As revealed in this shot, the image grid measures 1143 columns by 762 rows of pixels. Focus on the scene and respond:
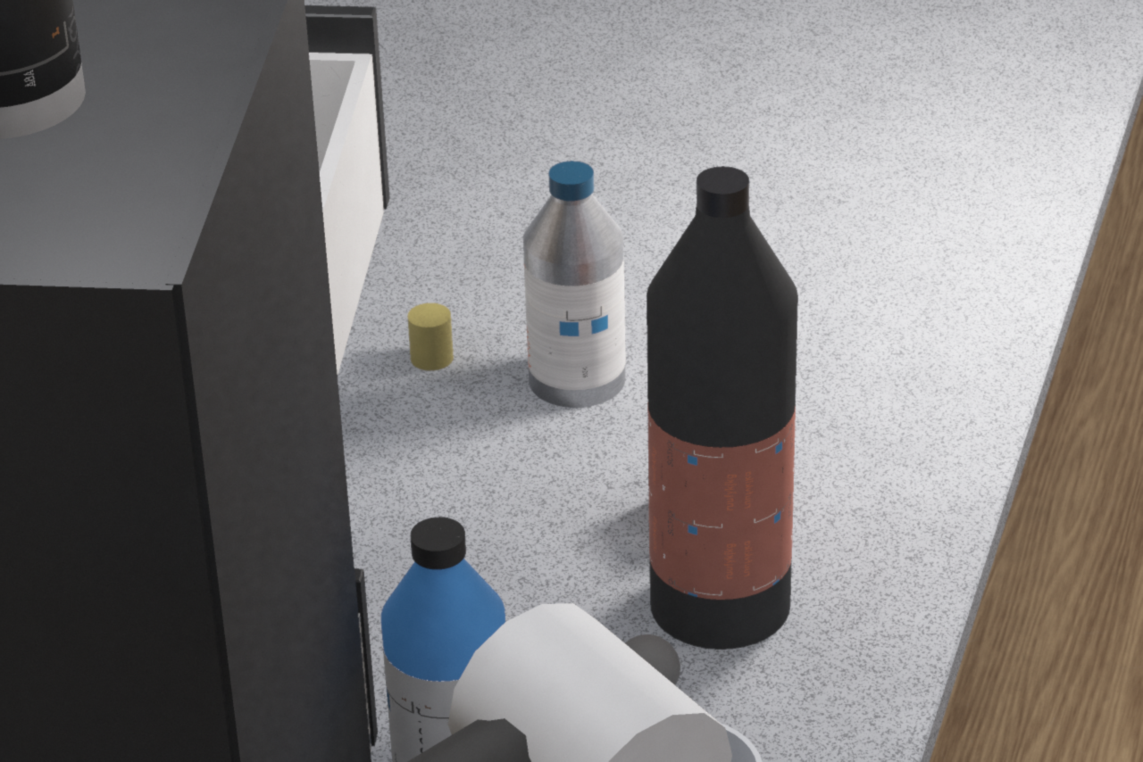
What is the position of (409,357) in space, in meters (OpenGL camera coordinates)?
(-0.114, 0.017, -2.049)

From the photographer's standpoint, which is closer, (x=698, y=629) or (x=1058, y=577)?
(x=698, y=629)

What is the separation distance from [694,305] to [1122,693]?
149.5 centimetres

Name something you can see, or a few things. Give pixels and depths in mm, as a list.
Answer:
- cylinder (430, 336): 2018 mm

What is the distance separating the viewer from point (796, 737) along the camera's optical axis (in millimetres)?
1719

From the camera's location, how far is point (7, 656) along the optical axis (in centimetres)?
124.8

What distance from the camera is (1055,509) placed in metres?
3.26

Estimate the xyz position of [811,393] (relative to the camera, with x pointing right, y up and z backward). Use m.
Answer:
(0.165, -0.009, -2.001)

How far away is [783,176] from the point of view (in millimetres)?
2234

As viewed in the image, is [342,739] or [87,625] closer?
[87,625]

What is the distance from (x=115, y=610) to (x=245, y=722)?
3.59 inches

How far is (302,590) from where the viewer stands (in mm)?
1407

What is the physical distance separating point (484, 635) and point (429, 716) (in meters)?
0.06

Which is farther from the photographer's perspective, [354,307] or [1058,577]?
[1058,577]

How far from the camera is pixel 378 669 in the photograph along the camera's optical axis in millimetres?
1778

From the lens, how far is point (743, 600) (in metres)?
1.76

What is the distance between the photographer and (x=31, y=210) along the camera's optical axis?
3.864ft

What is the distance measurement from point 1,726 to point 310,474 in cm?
21.7
